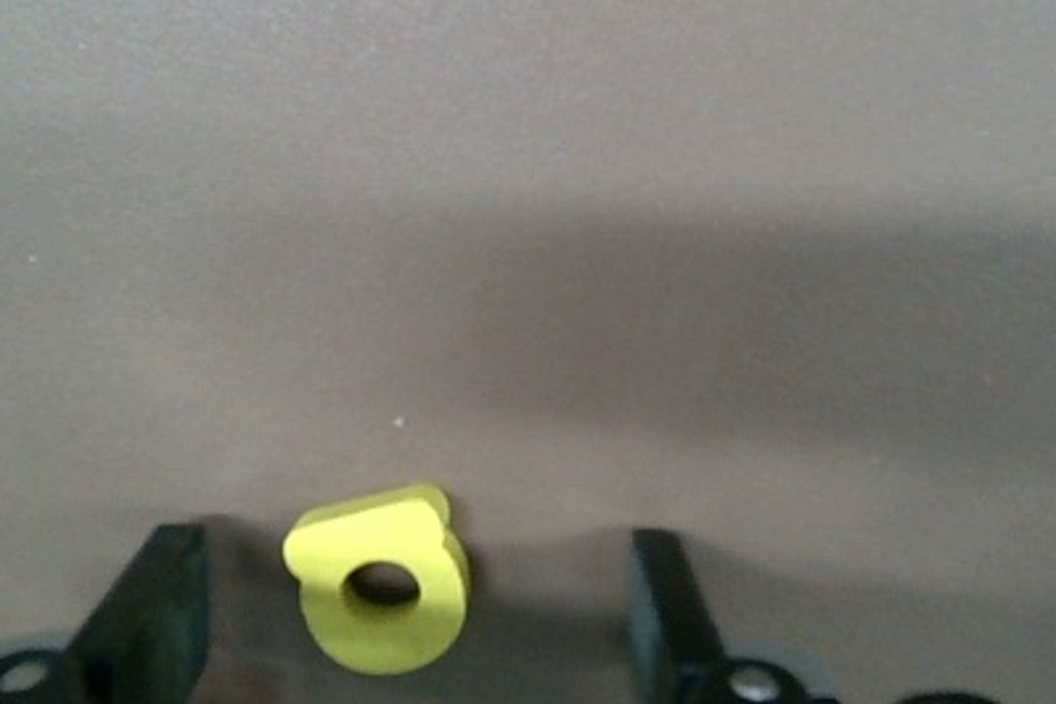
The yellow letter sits 16 cm from the camera.
